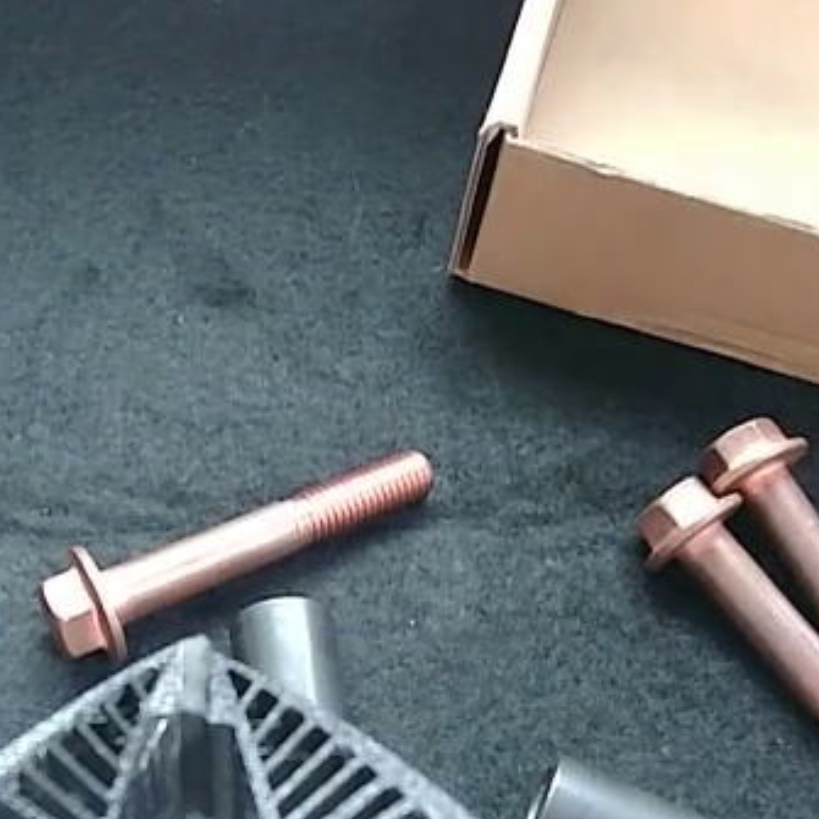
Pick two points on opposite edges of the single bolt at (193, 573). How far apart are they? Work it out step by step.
True span ≈ 5.9 cm
Opposite edges: (46, 617), (370, 522)
Apparent span = sqrt((370 - 46)^2 + (617 - 522)^2) = 338 px
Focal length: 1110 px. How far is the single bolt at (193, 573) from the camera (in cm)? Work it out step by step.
Depth = focal length * true span / apparent span = 1110 * 5.9 / 338 = 19.4 cm
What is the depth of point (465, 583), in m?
0.195
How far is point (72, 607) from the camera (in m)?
0.171
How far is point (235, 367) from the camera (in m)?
0.207
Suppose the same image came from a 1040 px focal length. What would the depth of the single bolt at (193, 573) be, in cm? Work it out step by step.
Depth = focal length * true span / apparent span = 1040 * 5.9 / 338 = 18.2 cm
